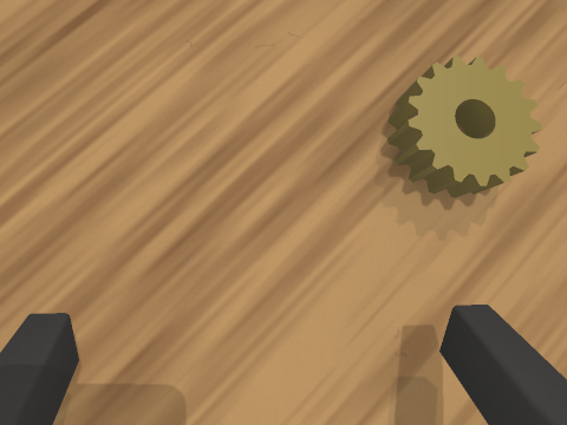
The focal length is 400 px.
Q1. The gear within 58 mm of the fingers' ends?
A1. No

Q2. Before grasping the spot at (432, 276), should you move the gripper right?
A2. Yes

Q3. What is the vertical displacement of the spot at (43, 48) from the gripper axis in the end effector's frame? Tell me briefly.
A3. Around 57 mm up, I think.

